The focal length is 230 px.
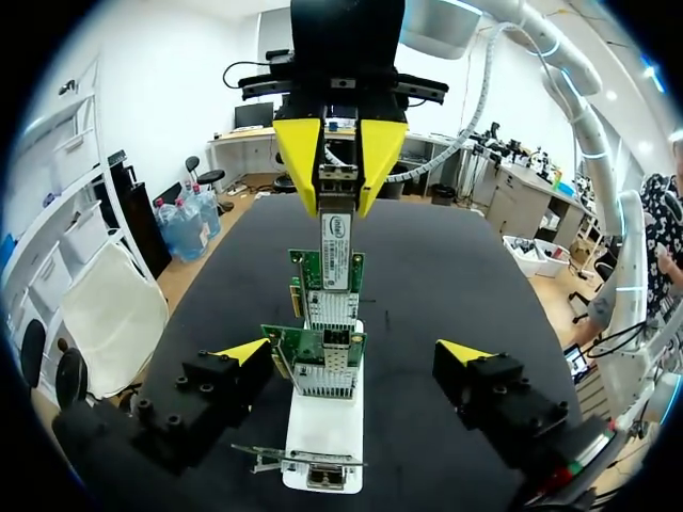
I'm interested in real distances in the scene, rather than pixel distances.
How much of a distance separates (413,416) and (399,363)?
0.074 meters

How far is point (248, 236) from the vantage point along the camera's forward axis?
1.490 ft

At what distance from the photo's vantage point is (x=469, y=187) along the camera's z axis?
2.328 m

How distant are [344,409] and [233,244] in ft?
1.257

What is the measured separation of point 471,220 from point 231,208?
2.292m

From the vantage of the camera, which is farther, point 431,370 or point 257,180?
point 257,180

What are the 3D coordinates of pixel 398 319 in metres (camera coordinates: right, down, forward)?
(0.068, 0.086, 0.316)

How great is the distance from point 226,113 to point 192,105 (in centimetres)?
68.1

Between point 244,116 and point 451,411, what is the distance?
3393 mm

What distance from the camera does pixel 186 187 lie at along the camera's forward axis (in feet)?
5.244

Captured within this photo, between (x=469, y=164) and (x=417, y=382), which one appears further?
(x=469, y=164)

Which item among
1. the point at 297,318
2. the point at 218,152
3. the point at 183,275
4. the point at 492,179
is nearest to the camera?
the point at 297,318

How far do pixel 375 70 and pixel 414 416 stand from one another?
0.327 metres

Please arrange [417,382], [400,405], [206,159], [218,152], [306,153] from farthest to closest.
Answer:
[218,152], [206,159], [417,382], [400,405], [306,153]

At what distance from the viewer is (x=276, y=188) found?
74.39 inches

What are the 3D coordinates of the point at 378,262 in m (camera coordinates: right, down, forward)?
(0.048, 0.004, 0.410)

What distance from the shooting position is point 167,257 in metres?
1.389

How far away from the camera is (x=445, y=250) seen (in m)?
0.455

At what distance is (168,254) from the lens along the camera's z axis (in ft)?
4.584

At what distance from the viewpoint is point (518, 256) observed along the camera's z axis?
1431mm

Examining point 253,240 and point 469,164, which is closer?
point 253,240

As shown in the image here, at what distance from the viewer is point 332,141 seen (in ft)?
6.869

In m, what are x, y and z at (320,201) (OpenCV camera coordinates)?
(-0.015, -0.029, 0.107)
